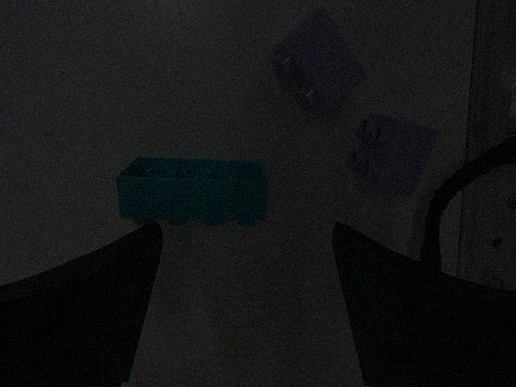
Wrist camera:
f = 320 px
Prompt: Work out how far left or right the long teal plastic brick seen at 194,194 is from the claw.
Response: 2.1 cm left

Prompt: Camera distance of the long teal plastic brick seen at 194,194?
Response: Around 13.0 cm

